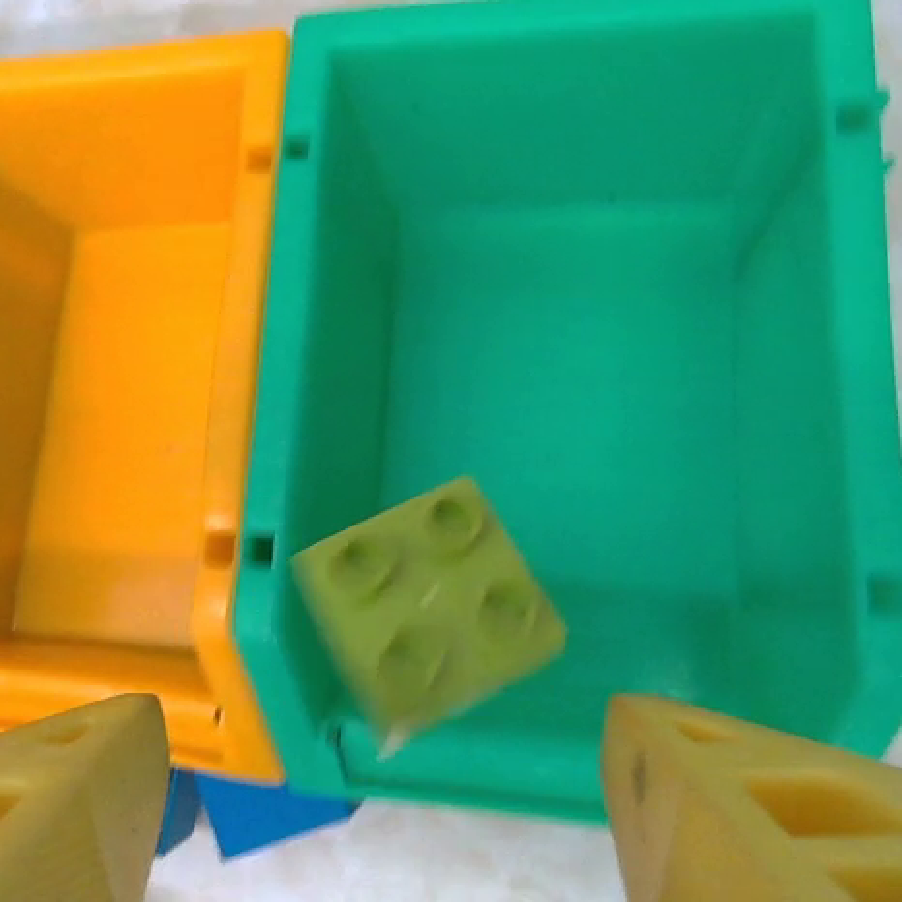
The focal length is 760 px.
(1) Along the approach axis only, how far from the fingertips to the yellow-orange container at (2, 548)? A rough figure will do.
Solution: 137 mm.
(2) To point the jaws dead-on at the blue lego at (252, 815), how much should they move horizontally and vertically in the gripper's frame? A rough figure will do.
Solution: Left 34 mm, then down 103 mm.
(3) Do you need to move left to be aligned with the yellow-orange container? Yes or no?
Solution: Yes.
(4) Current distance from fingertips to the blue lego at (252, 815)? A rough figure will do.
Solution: 128 mm.
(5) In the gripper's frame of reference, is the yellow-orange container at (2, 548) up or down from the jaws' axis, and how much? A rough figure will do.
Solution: Down 63 mm.
